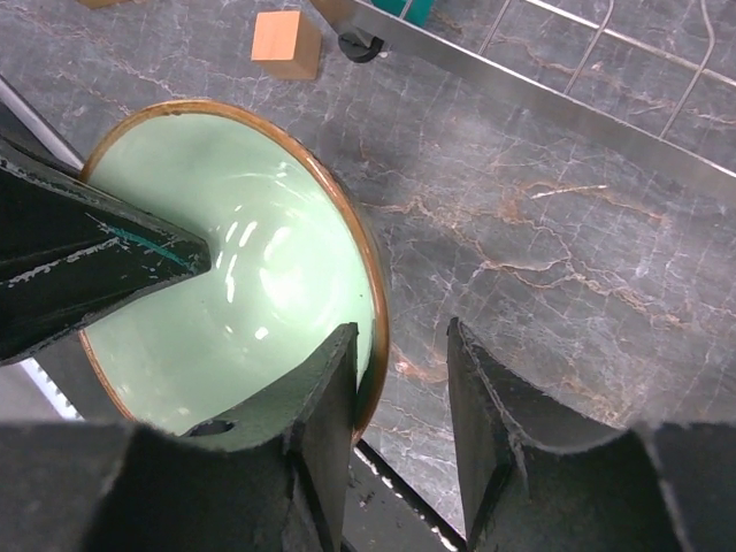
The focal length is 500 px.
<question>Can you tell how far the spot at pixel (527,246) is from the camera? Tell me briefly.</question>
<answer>229mm, roughly.</answer>
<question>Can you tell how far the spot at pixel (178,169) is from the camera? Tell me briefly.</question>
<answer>166mm, roughly.</answer>
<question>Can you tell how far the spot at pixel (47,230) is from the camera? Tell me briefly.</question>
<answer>154mm, roughly.</answer>
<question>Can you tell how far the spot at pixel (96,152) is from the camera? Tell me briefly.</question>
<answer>160mm, roughly.</answer>
